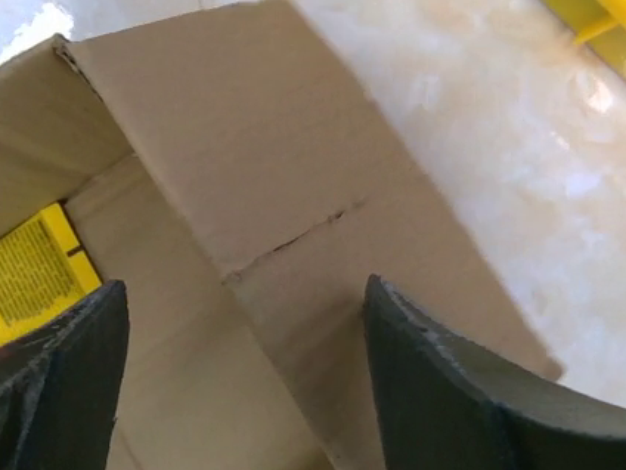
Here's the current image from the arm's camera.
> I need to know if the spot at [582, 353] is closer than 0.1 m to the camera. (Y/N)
N.
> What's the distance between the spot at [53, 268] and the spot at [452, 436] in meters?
0.195 m.
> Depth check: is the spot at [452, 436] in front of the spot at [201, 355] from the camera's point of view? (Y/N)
Y.
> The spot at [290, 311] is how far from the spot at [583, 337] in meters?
0.186 m.
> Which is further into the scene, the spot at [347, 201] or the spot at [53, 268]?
The spot at [53, 268].
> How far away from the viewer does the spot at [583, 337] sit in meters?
0.270 m.
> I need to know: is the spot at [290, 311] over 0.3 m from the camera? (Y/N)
N.
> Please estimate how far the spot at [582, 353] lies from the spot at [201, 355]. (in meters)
0.170 m.
